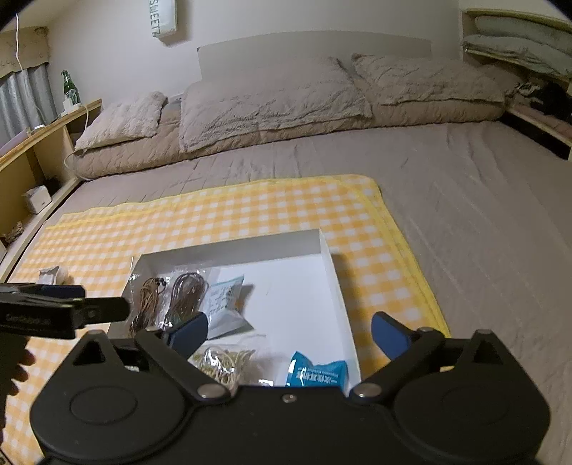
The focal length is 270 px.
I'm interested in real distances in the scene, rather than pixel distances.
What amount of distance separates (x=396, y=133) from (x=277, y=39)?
27.32 inches

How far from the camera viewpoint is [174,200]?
2.084 ft

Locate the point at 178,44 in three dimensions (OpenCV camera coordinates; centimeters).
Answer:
(-52.2, -93.0, 86.7)

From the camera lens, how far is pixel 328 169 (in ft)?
2.181

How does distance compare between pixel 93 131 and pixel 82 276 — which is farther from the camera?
pixel 93 131

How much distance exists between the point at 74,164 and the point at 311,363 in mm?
1176

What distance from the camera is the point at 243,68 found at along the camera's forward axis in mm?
1001

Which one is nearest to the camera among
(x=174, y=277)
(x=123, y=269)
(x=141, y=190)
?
(x=174, y=277)

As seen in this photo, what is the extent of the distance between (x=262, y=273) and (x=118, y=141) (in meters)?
0.886

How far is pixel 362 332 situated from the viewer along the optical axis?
12.57 inches

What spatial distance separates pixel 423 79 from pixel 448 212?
2.425ft

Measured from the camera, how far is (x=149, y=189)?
2.365 ft

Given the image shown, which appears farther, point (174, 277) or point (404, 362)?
point (174, 277)

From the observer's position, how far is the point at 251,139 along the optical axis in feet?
2.813

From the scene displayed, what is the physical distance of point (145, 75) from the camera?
0.928 meters

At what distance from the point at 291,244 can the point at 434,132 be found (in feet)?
2.533

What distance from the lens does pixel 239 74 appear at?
3.054ft

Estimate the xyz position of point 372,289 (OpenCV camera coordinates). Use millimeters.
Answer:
(116, 59, 370)

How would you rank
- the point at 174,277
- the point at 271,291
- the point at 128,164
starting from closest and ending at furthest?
1. the point at 271,291
2. the point at 174,277
3. the point at 128,164

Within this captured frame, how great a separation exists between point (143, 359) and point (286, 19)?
4.341 feet

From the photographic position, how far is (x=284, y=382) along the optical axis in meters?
0.277

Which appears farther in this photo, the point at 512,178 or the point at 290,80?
the point at 290,80

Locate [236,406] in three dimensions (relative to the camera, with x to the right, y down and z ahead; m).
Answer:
(-0.012, 0.035, 0.051)
